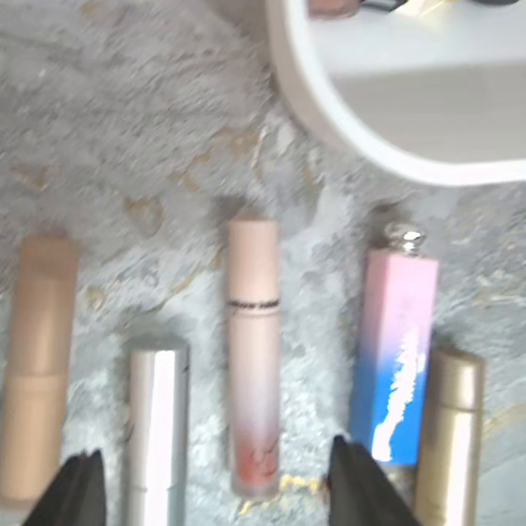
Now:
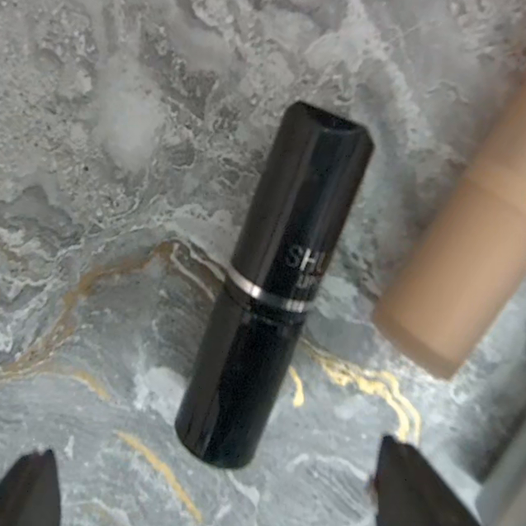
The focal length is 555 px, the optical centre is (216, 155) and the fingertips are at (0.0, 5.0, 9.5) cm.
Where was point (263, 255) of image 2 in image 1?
out of view
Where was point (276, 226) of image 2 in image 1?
out of view
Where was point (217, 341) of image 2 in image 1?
out of view
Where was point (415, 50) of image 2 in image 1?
out of view
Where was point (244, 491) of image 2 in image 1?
out of view
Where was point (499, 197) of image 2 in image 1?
[22, 391]
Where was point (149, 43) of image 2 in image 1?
out of view
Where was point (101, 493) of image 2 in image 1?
out of view
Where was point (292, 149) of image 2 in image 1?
out of view
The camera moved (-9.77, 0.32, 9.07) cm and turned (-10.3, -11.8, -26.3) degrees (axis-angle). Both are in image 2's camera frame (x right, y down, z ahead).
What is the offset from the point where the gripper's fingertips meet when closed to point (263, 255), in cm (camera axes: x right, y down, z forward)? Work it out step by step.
Match in image 1: out of view, so can't triangulate
Depth by eye ≈ 11.4 cm
Right of the camera ≈ 1.0 cm
Down from the camera ≈ 1.9 cm
From the fingertips = (right, down, depth) − fingertips = (1.0, 1.9, 11.4) − (0.0, 5.0, 9.5) = (1.0, -3.1, 1.9) cm
Would the fingertips close on that exact spot? no
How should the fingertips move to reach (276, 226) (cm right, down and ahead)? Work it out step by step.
Match in image 1: out of view, so can't triangulate
Depth by eye ≈ 11.2 cm
Right of the camera = (x − centre x) × depth / focal length = (276 − 216) × 11.2 / 555 = 1.2 cm
Down from the camera = (y − centre y) × depth / focal length = (226 − 155) × 11.2 / 555 = 1.4 cm
From the fingertips = (right, down, depth) − fingertips = (1.2, 1.4, 11.2) − (0.0, 5.0, 9.5) = (1.2, -3.6, 1.7) cm
Would the fingertips close on that exact spot? no
